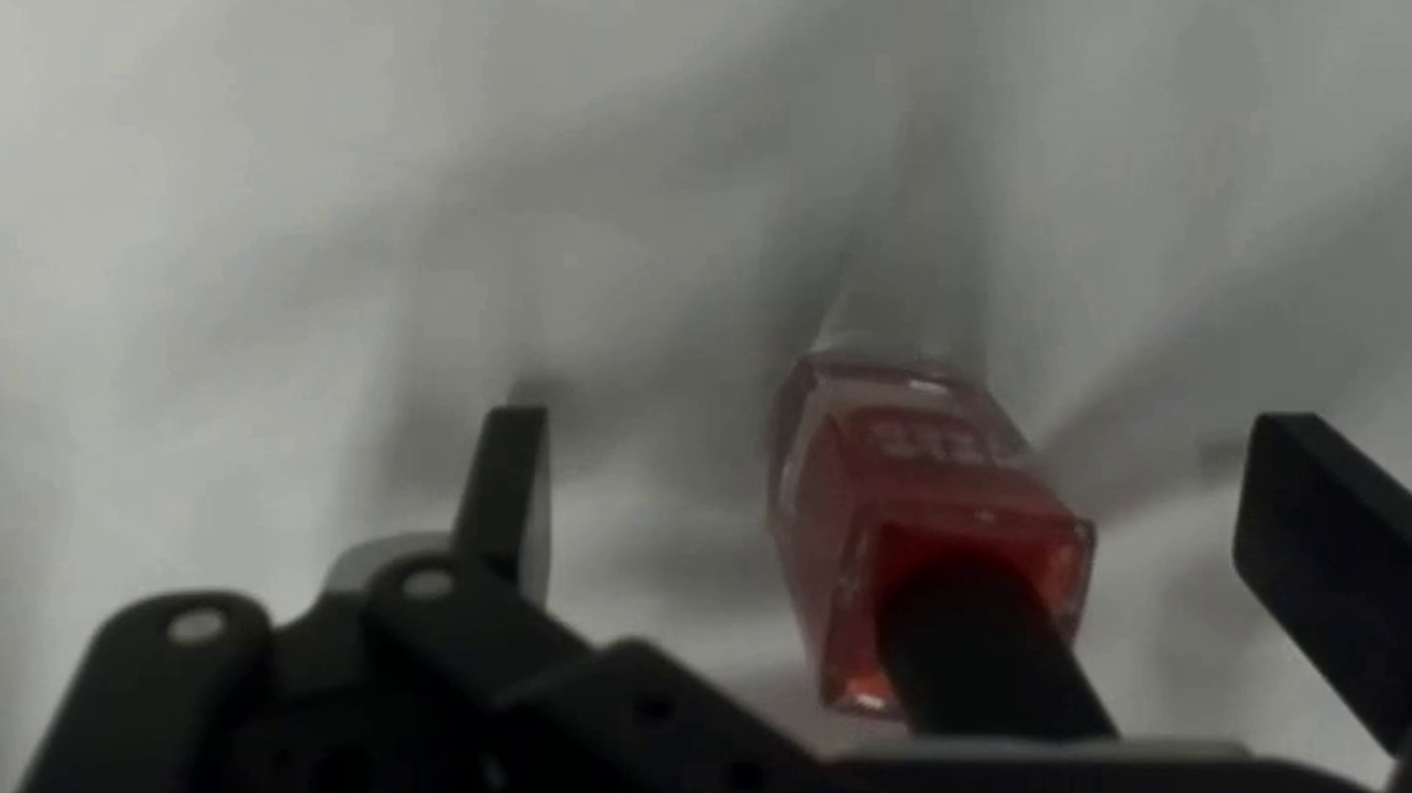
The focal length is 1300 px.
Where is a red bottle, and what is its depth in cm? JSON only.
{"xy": [904, 485], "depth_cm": 14.2}
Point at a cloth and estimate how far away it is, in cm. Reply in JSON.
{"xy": [234, 39], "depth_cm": 16.7}
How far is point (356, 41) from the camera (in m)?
0.167
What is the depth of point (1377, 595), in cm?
13.1
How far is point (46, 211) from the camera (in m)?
0.172
